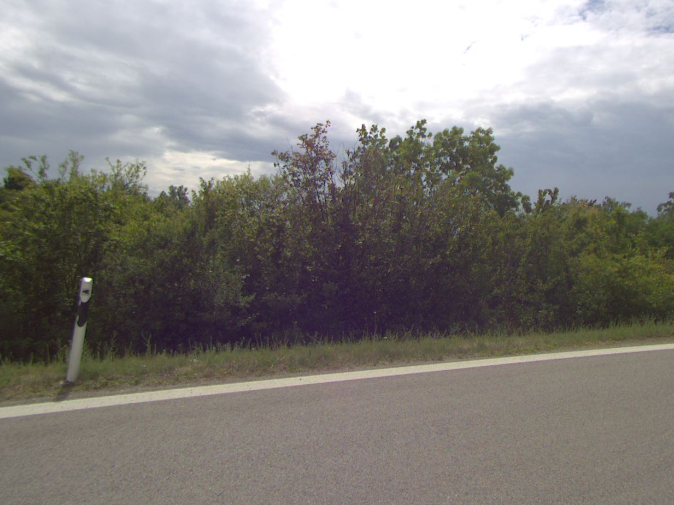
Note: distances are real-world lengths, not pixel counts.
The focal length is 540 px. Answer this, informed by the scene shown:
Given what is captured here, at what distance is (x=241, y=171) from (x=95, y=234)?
619 centimetres

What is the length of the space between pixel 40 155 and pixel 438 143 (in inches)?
583

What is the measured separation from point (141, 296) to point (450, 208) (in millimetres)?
8221

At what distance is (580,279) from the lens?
16650 millimetres

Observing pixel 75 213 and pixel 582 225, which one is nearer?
pixel 75 213

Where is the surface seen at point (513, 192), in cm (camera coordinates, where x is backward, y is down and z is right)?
(-2257, -244, 743)

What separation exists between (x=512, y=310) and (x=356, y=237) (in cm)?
577

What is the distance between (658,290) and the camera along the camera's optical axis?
1649 centimetres

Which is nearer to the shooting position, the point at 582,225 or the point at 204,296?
the point at 204,296

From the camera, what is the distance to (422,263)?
1286cm

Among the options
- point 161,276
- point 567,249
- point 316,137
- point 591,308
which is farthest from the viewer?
point 567,249

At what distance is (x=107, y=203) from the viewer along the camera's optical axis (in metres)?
11.7

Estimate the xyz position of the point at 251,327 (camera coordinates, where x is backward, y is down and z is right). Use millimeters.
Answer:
(-11688, 1564, -1855)

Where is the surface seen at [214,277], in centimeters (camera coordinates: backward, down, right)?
(-1157, 50, -263)

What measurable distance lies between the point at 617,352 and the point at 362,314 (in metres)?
8.43

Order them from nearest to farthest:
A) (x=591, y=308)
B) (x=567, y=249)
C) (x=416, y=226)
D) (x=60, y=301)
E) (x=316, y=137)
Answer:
(x=60, y=301), (x=316, y=137), (x=416, y=226), (x=591, y=308), (x=567, y=249)

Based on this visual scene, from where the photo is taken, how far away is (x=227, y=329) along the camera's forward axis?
11.5m

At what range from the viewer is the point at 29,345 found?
10849 millimetres

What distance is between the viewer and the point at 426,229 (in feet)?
44.2

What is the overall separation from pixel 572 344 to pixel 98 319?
886 cm

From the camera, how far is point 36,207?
11593mm

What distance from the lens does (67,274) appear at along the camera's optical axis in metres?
13.4

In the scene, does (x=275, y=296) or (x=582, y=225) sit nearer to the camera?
(x=275, y=296)
